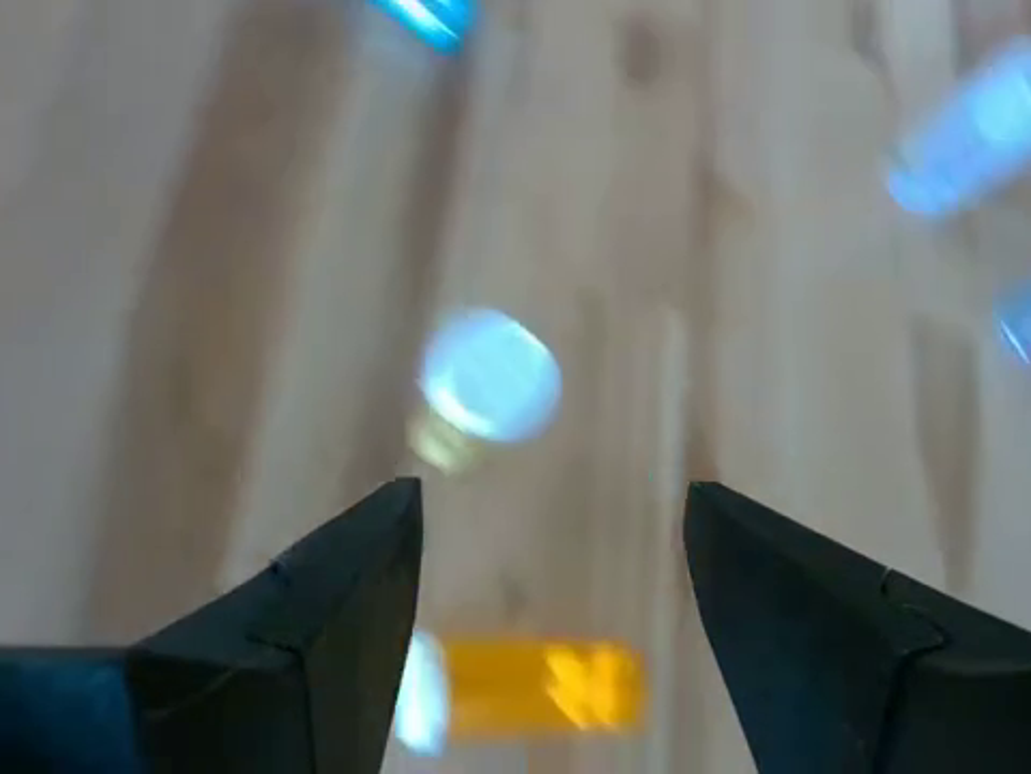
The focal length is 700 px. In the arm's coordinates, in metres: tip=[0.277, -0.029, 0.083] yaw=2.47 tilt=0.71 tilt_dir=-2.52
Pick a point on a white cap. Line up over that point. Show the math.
White cap: pixel (490, 373)
Where the gripper would land: (460, 568)
Gap right in the picture ≈ -0.004 m
Gap up in the picture ≈ 0.036 m
Picture right, in the arm's axes = (cos(yaw), sin(yaw)) = (cos(2.47), sin(2.47)) = (-0.783, 0.622)
Picture up, in the arm's axes = (-sin(yaw), cos(yaw)) = (-0.622, -0.783)
Move = gap right × picture right + gap up × picture up = -0.004 × (-0.783, 0.622) + 0.036 × (-0.622, -0.783) = (-0.019, -0.031) m
Goal = tip + move = (0.277, -0.029) + (-0.019, -0.031) = (0.258, -0.060) m
Distance to move = √((-0.019)² + (-0.031)²) = 0.036 m
Lined up already (within 0.02 m)? 0.036 ≥ 0.02, so no
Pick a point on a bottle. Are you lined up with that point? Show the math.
Bottle: pixel (1010, 117)
Where the gripper would land: (460, 568)
Gap right in the picture ≈ 0.182 m
Gap up in the picture ≈ 0.151 m
Picture right, in the arm's axes = (cos(yaw), sin(yaw)) = (cos(2.47), sin(2.47)) = (-0.783, 0.622)
Picture up, in the arm's axes = (-sin(yaw), cos(yaw)) = (-0.622, -0.783)
Move = gap right × picture right + gap up × picture up = 0.182 × (-0.783, 0.622) + 0.151 × (-0.622, -0.783) = (-0.236, -0.005) m
Goal = tip + move = (0.277, -0.029) + (-0.236, -0.005) = (0.041, -0.034) m
Distance to move = √((-0.236)² + (-0.005)²) = 0.236 m
Lined up (within 0.02 m)? 0.236 ≥ 0.02, so no
